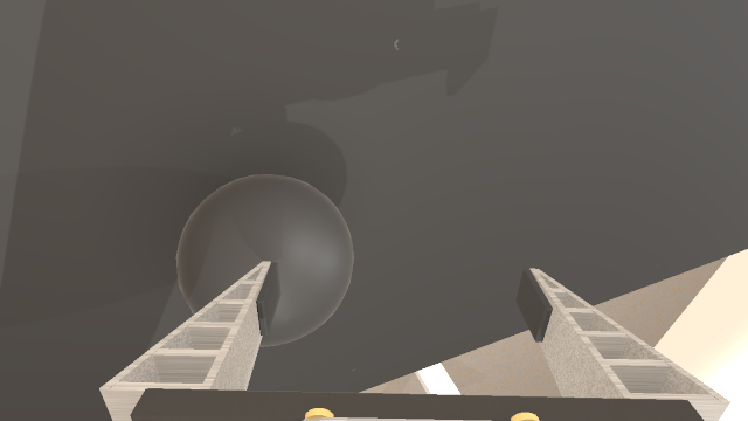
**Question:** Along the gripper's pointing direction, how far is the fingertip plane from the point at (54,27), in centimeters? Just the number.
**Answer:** 3.6

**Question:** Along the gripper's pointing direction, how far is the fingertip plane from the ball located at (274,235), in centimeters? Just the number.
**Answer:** 1.6

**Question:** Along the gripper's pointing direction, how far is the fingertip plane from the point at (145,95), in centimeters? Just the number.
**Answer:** 4.7

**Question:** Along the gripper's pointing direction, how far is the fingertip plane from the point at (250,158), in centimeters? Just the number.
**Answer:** 6.5

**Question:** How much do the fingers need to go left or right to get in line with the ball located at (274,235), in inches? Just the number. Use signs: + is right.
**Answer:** -1.6

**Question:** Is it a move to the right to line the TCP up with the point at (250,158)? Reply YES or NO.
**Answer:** NO

